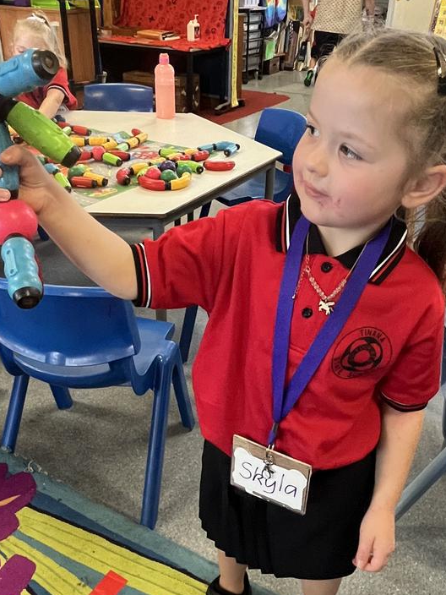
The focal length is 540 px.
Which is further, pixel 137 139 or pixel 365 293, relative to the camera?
pixel 137 139

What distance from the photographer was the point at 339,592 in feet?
4.14

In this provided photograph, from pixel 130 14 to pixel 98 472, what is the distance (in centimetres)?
518

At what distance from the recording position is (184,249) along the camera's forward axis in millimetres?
771

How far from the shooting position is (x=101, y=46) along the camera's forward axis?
5.48 m

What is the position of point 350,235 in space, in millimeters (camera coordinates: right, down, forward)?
(172, -83, 737)

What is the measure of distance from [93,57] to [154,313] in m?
3.10

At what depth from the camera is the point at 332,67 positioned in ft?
2.17

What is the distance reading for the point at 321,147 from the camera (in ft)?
2.09

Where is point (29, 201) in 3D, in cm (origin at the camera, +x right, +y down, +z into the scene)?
(-23, -11, 65)

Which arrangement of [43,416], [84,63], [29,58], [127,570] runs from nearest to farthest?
[29,58] → [127,570] → [43,416] → [84,63]

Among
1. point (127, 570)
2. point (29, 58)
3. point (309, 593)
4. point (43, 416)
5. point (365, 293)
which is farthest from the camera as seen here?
point (43, 416)

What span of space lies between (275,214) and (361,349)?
22cm

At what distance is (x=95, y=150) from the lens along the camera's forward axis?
1.87 m

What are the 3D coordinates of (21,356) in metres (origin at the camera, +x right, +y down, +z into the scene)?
(-0.46, 0.14, 1.24)

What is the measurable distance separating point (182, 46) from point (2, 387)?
154 inches

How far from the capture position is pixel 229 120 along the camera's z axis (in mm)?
5152

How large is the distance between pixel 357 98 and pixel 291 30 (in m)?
8.10

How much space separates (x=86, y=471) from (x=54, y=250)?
1477 millimetres

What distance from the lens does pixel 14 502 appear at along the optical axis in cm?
144

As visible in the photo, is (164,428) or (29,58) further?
(164,428)

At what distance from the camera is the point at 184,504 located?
4.77 ft

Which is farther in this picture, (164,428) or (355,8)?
(355,8)
